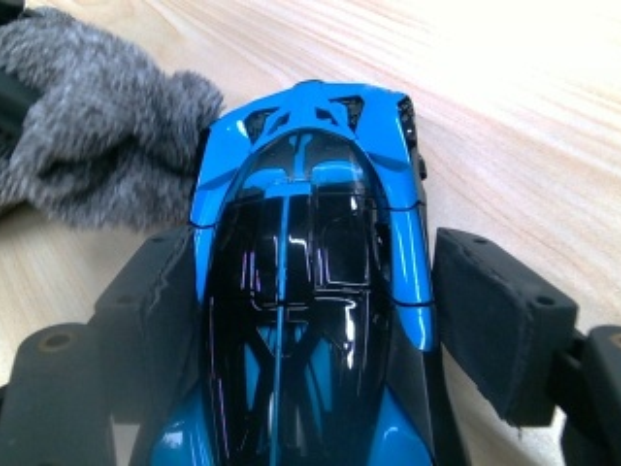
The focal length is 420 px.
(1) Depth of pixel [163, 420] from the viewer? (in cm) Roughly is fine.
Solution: 7 cm or so.
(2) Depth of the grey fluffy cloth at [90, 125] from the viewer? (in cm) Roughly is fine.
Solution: 11 cm or so.
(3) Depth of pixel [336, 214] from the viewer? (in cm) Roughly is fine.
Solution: 10 cm or so.
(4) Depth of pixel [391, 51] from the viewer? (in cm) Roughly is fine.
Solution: 17 cm or so.
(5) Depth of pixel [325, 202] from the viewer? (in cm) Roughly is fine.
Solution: 10 cm or so.
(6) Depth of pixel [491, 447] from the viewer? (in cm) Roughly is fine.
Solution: 10 cm or so.
